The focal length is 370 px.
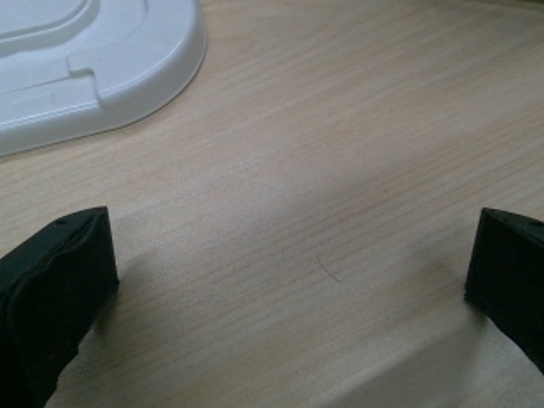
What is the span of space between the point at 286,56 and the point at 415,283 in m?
0.09

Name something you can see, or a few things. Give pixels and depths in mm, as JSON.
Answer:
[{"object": "lid", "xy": [26, 77], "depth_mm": 120}]

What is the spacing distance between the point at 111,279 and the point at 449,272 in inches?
3.55

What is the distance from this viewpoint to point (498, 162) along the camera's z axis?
12.2 cm

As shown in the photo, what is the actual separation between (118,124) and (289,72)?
64 mm

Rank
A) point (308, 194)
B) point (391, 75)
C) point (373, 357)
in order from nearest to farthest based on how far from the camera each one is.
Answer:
point (373, 357), point (308, 194), point (391, 75)

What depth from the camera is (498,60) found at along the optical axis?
142 mm

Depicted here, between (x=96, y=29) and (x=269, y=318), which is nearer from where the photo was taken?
(x=269, y=318)

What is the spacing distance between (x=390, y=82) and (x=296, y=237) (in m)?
0.07

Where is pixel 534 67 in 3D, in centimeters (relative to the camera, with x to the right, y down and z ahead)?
(9.8, -5.1, 14.1)

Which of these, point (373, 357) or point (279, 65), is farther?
point (279, 65)

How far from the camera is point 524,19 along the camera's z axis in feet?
0.50

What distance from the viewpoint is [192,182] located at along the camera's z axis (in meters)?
0.12

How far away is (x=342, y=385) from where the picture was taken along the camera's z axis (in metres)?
0.09

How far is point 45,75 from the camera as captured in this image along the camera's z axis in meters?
0.12

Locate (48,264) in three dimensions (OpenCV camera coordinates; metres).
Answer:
(-0.039, 0.011, 0.063)

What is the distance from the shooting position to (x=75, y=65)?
0.12 m

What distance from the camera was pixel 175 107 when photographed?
0.13m
